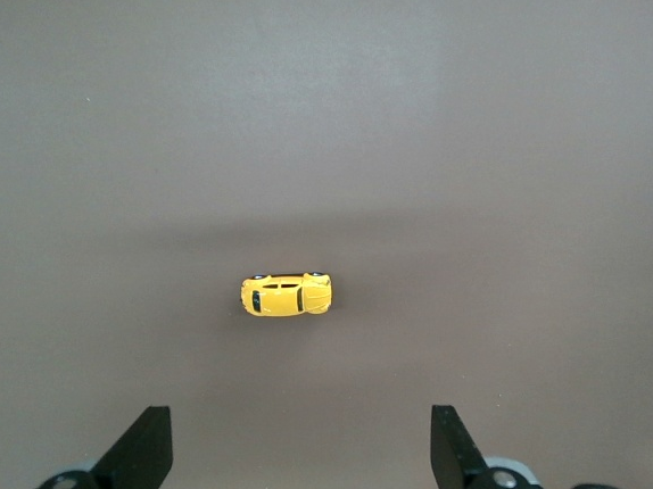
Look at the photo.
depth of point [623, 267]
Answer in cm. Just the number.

55.6

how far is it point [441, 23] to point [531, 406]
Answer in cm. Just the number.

50.0

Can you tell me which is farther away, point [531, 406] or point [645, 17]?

point [531, 406]

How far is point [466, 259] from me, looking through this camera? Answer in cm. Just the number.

54.1

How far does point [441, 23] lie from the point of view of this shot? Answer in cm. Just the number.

47.7

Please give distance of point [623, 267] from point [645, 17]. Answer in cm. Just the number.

29.2

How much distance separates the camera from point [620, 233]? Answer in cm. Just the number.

54.5

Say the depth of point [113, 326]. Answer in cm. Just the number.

53.6

